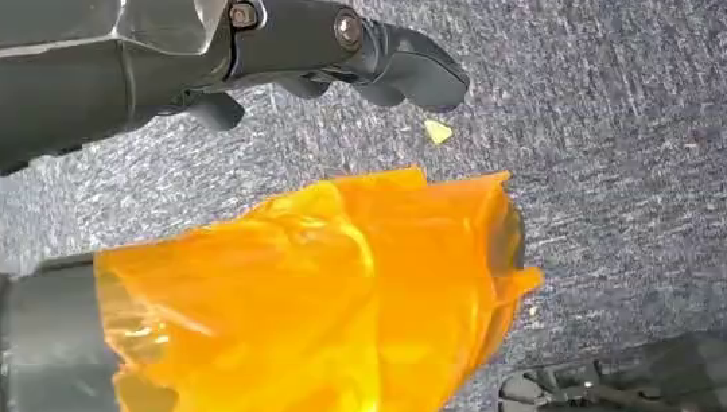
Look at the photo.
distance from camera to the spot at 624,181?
The distance from the camera to the spot at 624,181 is 0.586 m.
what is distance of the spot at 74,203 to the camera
In camera coordinates, the spot at 74,203 has a depth of 1.016 m.
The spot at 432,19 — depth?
The camera sees the spot at 432,19 at a depth of 0.691 m.
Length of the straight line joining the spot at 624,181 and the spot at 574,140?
Between the spot at 624,181 and the spot at 574,140, the distance is 0.063 m.
